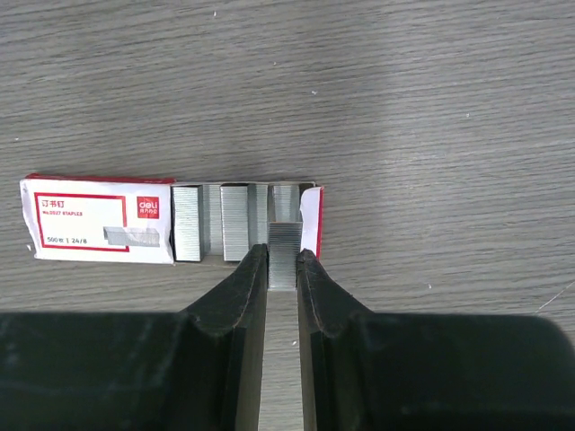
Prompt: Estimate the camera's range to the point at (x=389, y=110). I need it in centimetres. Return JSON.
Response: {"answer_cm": 15.7}

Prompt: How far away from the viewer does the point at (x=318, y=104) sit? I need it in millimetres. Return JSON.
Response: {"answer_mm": 157}

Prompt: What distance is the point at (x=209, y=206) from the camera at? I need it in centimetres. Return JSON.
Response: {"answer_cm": 16.1}

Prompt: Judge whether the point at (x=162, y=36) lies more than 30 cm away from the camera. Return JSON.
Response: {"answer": false}

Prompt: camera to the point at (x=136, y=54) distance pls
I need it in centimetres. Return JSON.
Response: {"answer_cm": 15.3}

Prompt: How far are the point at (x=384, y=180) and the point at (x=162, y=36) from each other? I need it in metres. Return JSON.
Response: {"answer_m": 0.118}

